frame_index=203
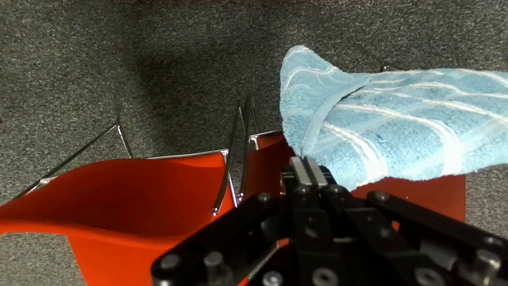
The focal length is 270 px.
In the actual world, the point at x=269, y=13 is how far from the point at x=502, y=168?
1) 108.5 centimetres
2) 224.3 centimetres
1) 108.5 centimetres
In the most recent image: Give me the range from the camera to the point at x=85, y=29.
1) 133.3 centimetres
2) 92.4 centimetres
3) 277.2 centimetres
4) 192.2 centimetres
2) 92.4 centimetres
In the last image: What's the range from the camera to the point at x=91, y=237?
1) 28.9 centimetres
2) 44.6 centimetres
1) 28.9 centimetres
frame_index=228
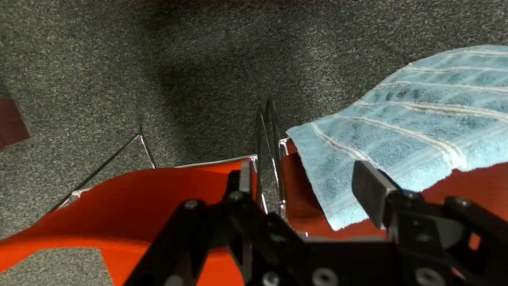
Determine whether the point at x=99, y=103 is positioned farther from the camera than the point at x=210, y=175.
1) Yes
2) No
1) Yes
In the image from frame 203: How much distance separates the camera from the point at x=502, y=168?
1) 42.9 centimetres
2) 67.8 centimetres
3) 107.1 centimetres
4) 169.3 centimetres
3) 107.1 centimetres
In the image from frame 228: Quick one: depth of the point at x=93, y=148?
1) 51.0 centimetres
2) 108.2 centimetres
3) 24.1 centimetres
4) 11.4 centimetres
2) 108.2 centimetres
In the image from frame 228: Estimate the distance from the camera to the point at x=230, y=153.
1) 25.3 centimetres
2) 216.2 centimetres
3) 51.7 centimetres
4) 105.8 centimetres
4) 105.8 centimetres
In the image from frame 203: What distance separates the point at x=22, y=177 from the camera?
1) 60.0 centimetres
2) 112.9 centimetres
2) 112.9 centimetres
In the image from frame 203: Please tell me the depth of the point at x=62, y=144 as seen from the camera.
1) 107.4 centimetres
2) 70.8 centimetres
1) 107.4 centimetres
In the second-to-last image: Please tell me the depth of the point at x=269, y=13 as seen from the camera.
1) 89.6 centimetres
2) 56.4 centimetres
1) 89.6 centimetres
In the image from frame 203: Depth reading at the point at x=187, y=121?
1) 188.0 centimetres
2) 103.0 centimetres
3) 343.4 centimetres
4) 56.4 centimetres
2) 103.0 centimetres
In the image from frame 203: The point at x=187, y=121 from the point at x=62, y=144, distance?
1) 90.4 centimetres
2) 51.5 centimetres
2) 51.5 centimetres
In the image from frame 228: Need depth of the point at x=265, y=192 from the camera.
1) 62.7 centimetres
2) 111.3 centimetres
2) 111.3 centimetres
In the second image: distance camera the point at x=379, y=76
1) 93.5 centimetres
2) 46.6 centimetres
1) 93.5 centimetres
